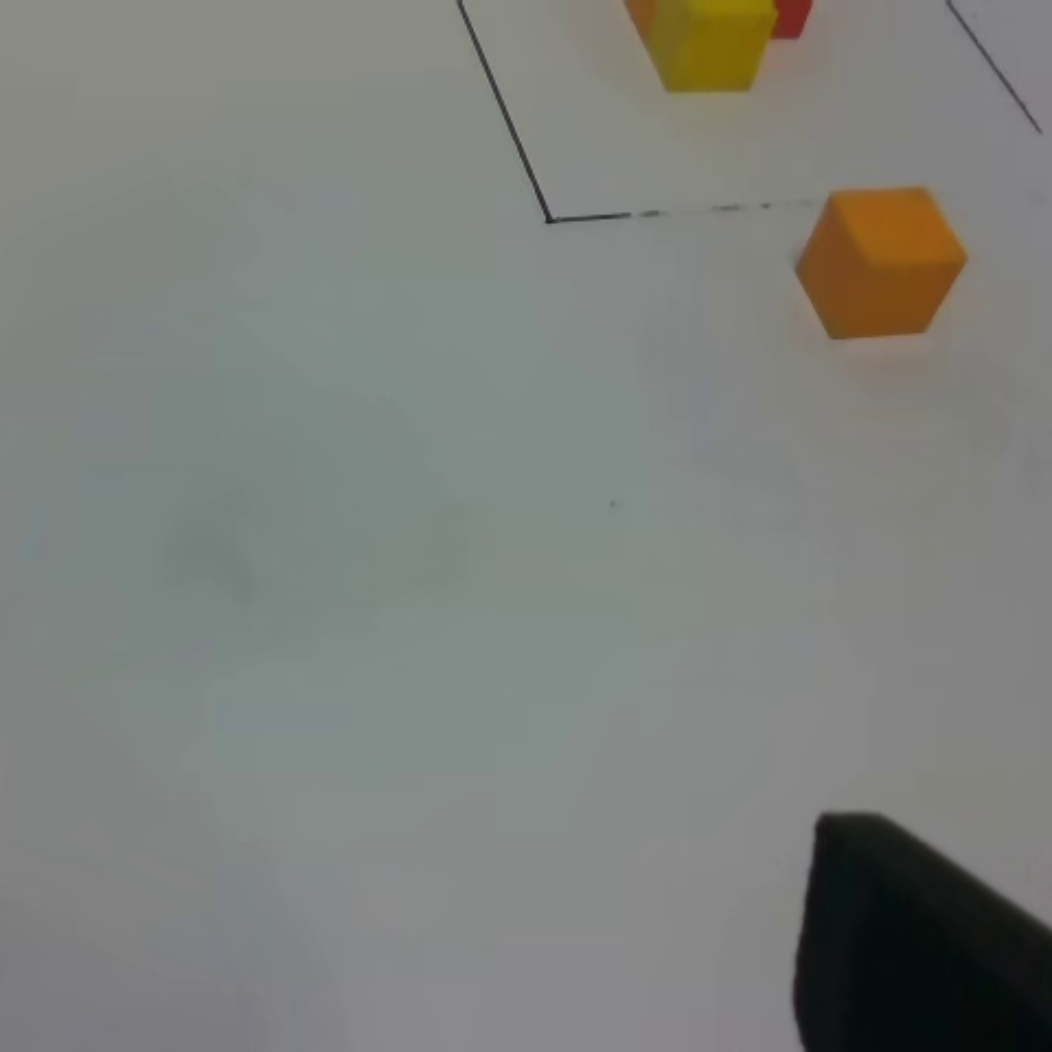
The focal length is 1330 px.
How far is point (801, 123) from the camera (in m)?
0.596
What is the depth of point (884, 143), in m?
0.592
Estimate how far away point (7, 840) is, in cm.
36.1
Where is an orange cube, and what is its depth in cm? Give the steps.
Position in the image: (884, 261)
Edges: (798, 267), (964, 259)
Apparent span = sqrt((964 - 798)^2 + (267 - 259)^2) = 166 px
True span ≈ 6.1 cm
Depth = focal length * true span / apparent span = 1330 * 6.1 / 166 = 48.9 cm
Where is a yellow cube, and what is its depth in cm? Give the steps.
Position in the image: (702, 42)
Edges: (649, 46), (765, 46)
Apparent span = 765 - 649 = 116 px
True span ≈ 5.2 cm
Depth = focal length * true span / apparent span = 1330 * 5.2 / 116 = 59.6 cm
